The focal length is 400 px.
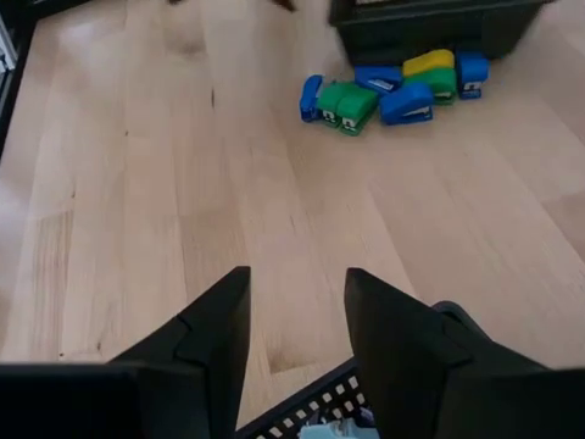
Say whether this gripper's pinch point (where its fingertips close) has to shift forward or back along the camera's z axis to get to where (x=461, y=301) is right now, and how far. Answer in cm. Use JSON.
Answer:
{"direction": "forward", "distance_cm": 12.1}

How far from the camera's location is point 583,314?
21.7 centimetres

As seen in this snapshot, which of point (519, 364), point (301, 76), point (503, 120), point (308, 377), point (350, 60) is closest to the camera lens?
point (519, 364)

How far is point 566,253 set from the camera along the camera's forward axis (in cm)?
23.6

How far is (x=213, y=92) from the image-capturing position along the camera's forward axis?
1.218 feet

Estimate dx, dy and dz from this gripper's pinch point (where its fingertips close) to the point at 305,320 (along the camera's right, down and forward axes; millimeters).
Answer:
(5, 42, 131)

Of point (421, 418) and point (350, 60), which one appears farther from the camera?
point (350, 60)

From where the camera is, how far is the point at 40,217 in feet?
1.069

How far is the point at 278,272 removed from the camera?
10.26 inches

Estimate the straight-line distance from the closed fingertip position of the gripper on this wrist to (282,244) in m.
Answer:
0.161

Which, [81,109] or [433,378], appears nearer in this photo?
[433,378]

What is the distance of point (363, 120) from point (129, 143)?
8.26 inches

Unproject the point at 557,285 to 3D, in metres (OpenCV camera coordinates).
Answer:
(0.146, 0.037, 0.227)

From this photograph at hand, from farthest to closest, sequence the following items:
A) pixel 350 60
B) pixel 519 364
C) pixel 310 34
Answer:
pixel 310 34 > pixel 350 60 > pixel 519 364

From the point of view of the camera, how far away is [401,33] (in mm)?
308

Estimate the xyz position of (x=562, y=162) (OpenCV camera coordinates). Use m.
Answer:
(0.175, -0.037, 0.267)

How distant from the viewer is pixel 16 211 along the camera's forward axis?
0.336 meters

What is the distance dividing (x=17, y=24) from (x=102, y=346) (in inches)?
19.54

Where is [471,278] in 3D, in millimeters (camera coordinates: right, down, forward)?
(103, 34, 237)

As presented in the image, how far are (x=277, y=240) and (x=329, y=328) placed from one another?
70 millimetres

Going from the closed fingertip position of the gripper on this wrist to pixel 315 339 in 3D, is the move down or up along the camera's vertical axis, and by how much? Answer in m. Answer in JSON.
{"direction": "down", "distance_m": 0.052}

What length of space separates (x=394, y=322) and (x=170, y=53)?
1.398 feet

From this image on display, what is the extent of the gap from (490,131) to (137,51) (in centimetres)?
37.0

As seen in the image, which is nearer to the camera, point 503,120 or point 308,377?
point 308,377

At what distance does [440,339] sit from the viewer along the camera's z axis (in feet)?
0.224

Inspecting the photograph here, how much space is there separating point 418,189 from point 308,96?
11.5 cm

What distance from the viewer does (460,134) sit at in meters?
0.294
